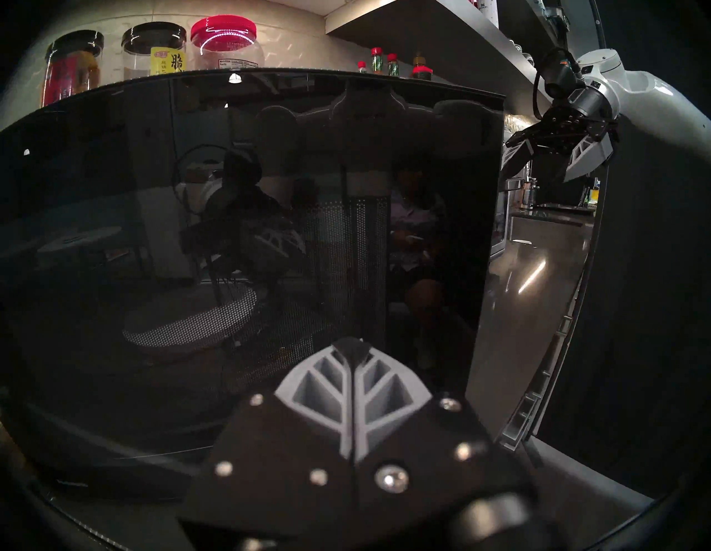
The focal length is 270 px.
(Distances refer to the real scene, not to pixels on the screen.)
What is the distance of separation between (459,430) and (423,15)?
0.79 meters

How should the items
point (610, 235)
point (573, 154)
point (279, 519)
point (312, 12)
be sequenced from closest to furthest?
point (279, 519) < point (573, 154) < point (312, 12) < point (610, 235)

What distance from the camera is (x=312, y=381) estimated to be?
87 millimetres

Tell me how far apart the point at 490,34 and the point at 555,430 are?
1397 millimetres

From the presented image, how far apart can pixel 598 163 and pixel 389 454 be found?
35.0 centimetres

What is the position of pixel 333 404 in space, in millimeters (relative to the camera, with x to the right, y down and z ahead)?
(-6, 40, 80)

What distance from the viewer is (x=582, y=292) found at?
0.76 metres

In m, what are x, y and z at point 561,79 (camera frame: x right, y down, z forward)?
(0.247, -0.230, 0.256)

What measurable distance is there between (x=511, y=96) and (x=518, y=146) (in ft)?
3.94

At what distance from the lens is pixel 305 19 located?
1.888ft

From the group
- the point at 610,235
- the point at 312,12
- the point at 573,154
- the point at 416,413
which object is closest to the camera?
the point at 416,413

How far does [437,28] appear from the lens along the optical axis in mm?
578

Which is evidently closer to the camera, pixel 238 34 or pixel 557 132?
pixel 557 132

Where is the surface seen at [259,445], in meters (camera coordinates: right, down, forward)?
(-0.023, 0.041, 0.061)

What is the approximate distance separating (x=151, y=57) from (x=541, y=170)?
6.412 ft

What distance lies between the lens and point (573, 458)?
0.87 m

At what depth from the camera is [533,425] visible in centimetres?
101.4

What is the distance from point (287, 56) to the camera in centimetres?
58.0

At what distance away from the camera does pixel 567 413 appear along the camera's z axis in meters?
0.88

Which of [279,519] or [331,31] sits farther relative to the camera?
[331,31]

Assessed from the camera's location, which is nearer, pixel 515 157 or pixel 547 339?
pixel 515 157

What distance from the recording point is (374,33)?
0.62 m

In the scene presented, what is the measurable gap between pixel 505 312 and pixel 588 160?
0.32m
